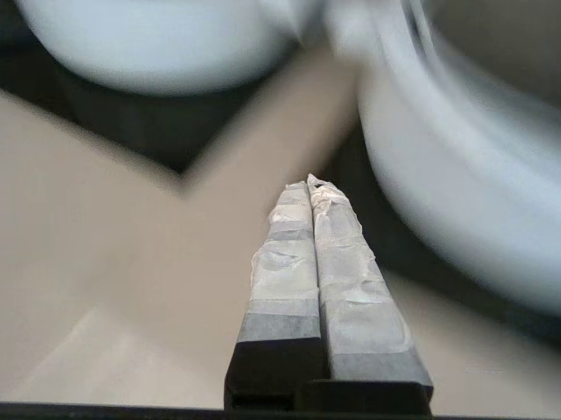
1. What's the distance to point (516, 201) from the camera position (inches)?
It's roughly 9.1 in from the lens.
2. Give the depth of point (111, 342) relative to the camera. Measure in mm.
It's 258 mm away.
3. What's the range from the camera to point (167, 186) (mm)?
Looks like 328 mm.
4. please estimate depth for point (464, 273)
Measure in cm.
Roughly 28.1 cm from the viewpoint.
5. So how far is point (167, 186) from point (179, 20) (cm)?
Straight line: 15.3 cm.
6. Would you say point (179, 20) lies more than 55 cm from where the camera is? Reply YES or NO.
NO
